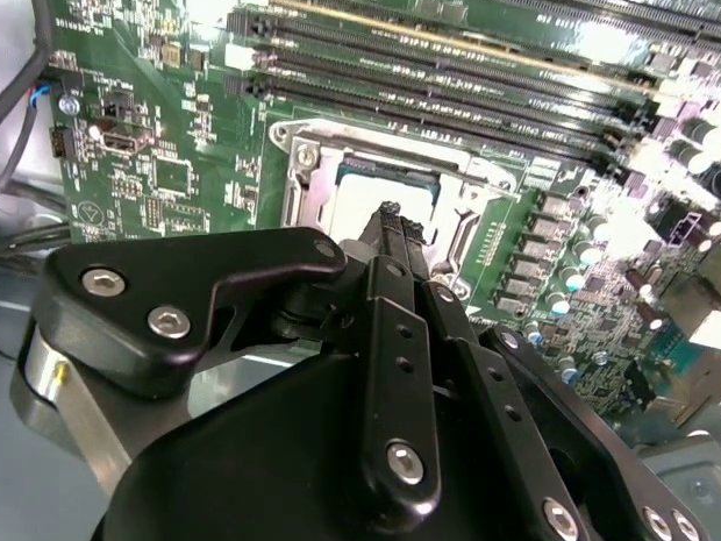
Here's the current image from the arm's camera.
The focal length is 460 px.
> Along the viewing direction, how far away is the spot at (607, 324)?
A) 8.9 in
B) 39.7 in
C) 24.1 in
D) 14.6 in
A
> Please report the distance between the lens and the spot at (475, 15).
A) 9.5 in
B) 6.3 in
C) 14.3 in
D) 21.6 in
B
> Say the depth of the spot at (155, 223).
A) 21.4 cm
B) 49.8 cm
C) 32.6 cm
A
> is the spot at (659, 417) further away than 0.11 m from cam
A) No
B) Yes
B
